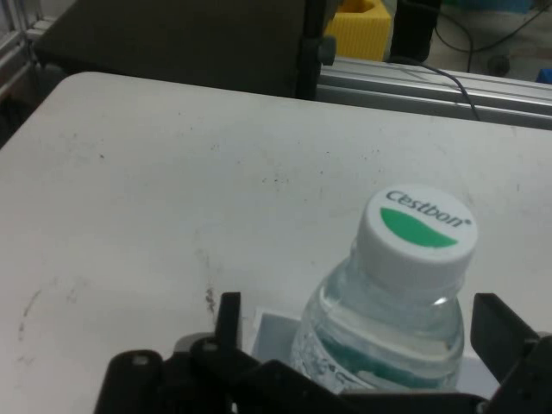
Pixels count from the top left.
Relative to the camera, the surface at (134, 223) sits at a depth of sixteen inches.
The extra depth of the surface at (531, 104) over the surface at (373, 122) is six inches.
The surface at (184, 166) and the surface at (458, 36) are ninety-one inches apart.
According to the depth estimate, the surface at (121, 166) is seventeen inches from the camera.
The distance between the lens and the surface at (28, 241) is fifteen inches.
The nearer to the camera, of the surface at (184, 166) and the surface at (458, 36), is the surface at (184, 166).
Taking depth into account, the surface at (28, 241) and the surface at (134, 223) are three inches apart.
